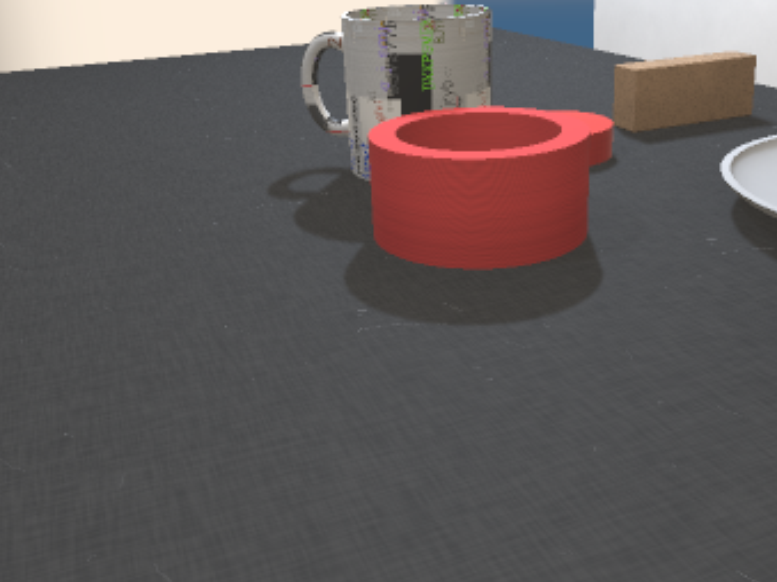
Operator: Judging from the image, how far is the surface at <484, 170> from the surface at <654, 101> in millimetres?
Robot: About 266 mm
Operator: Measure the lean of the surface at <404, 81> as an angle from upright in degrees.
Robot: About 0°
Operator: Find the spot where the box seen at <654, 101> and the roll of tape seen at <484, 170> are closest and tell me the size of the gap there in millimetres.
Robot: About 159 mm
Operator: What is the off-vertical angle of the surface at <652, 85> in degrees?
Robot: About 0°
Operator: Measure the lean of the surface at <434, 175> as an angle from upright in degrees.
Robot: About 0°
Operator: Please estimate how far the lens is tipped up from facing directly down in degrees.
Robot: About 67°
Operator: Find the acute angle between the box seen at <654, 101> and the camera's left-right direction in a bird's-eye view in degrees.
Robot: About 21°
